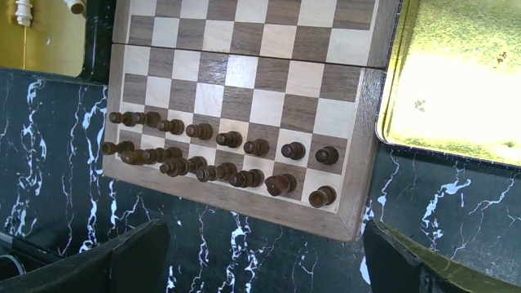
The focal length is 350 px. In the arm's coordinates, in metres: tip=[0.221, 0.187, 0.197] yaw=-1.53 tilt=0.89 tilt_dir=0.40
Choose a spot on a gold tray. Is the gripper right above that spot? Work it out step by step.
Gold tray: pixel (505, 88)
Where the gripper would land: (346, 197)
Error right in the picture ≈ 0.117 m
Error up in the picture ≈ 0.083 m
Picture right, in the arm's axes = (cos(yaw), sin(yaw)) = (cos(-1.53), sin(-1.53)) = (0.041, -0.999)
Picture up, in the arm's axes = (-sin(yaw), cos(yaw)) = (0.999, 0.041)
Move = error right * picture right + error up * picture up = 0.117 * (0.041, -0.999) + 0.083 * (0.999, 0.041) = (0.088, -0.113) m
New position = tip + move = (0.221, 0.187) + (0.088, -0.113) = (0.309, 0.074) m
Length of the move = sqrt(0.088^2 + (-0.113)^2) = 0.143 m
Lined up (within 0.02 m)? 0.143 >= 0.02, so no
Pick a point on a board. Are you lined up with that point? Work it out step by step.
Board: pixel (325, 24)
Where the gripper would land: (346, 197)
Error right in the picture ≈ -0.016 m
Error up in the picture ≈ 0.142 m
Picture right, in the arm's axes = (cos(yaw), sin(yaw)) = (cos(-1.53), sin(-1.53)) = (0.041, -0.999)
Picture up, in the arm's axes = (-sin(yaw), cos(yaw)) = (0.999, 0.041)
Move = error right * picture right + error up * picture up = -0.016 * (0.041, -0.999) + 0.142 * (0.999, 0.041) = (0.141, 0.022) m
New position = tip + move = (0.221, 0.187) + (0.141, 0.022) = (0.362, 0.209) m
Length of the move = sqrt(0.141^2 + 0.022^2) = 0.143 m
Lined up (within 0.02 m)? 0.143 >= 0.02, so no
